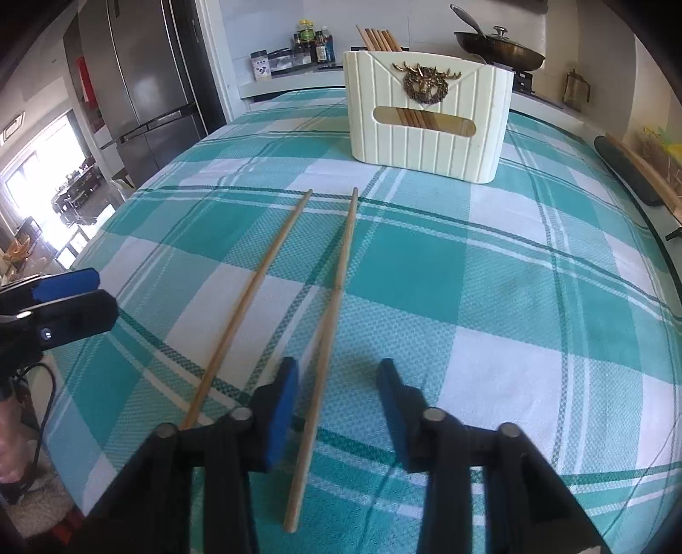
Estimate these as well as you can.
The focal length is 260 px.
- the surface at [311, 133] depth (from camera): 13.2 in.
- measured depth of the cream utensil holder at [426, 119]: 7.5 in.
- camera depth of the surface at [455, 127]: 7.2 in.
